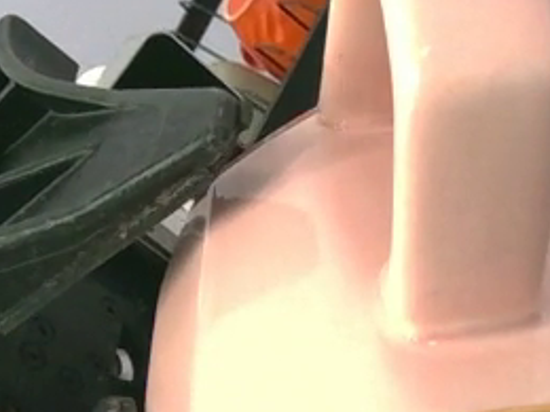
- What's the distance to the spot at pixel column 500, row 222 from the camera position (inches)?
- Approximately 3.5 inches.
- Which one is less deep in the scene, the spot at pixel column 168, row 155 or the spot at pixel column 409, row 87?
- That's the spot at pixel column 409, row 87.
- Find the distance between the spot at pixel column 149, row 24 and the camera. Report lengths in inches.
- I'd say 33.4 inches.
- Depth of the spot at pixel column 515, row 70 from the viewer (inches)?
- Its depth is about 3.2 inches.
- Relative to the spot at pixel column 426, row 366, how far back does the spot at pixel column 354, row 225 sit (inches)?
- 1.1 inches, approximately.
